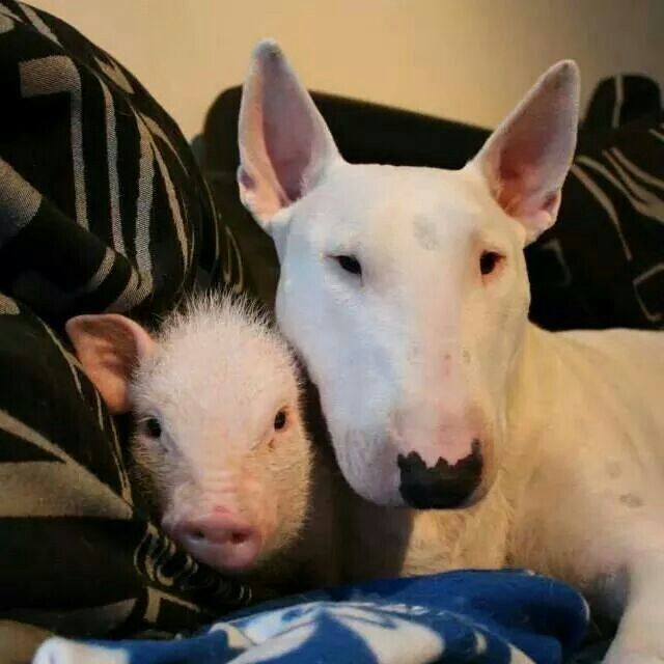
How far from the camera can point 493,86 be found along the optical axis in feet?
6.76

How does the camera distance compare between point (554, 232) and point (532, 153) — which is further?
point (554, 232)

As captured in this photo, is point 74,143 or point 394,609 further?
point 74,143

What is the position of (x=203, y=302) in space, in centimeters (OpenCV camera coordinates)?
(-11, -2, 88)

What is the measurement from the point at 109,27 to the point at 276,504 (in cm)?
86

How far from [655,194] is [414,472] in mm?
1051

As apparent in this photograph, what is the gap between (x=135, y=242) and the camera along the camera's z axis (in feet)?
2.81

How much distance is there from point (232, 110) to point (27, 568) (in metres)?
1.01

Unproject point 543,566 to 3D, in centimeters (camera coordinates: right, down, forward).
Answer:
(18, 21, 92)

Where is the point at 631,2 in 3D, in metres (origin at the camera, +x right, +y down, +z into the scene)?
(0.67, -0.73, 2.34)

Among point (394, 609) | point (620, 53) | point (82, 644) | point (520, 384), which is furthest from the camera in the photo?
point (620, 53)

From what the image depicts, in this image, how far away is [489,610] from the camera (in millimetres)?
735

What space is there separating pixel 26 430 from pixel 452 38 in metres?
1.51

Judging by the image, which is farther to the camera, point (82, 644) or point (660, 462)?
point (660, 462)

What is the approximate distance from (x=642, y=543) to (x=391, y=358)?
0.29m

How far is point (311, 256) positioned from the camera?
863mm

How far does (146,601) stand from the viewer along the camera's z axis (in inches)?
26.3

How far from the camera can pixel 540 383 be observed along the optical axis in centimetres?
99

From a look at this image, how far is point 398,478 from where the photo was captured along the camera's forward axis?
699mm

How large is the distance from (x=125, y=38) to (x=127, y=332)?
740 millimetres

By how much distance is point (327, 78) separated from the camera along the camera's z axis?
177 cm

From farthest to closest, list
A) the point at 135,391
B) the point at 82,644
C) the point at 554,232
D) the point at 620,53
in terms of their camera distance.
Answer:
the point at 620,53
the point at 554,232
the point at 135,391
the point at 82,644

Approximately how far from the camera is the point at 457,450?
689mm
